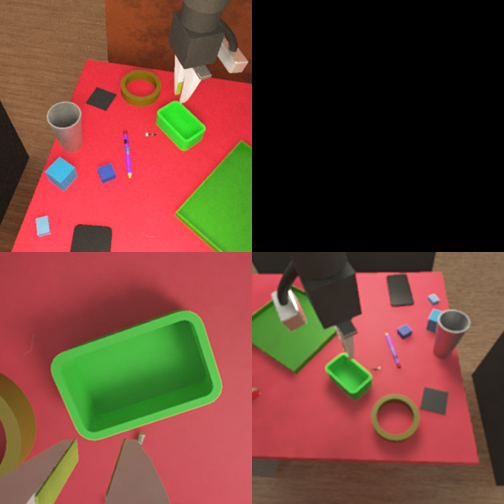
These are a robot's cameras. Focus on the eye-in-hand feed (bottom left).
Q1. Distance between end-effector fingertips and the tray at pixel <138, 374>? In centimeters, please.
A1. 10.3 centimeters

Q2. Would you need to slide right to line up with the roll of tape?
A2. nope

Q3. What is the projected distance from the fingertips to the roll of tape along the approach direction? In centimeters, please.
A3. 8.1 centimeters

